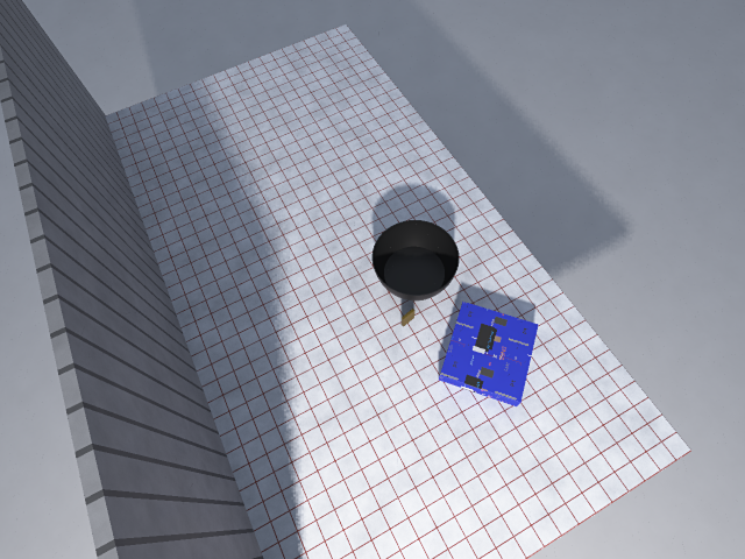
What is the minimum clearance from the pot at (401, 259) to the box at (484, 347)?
2.0 in
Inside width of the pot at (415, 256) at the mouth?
8.2 in
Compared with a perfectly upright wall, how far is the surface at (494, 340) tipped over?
90°
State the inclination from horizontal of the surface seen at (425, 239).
68°
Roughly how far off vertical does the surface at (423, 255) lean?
89°
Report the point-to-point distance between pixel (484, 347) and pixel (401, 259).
12.7 in
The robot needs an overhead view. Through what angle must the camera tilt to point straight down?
27°
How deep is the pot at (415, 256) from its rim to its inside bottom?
3.3 in
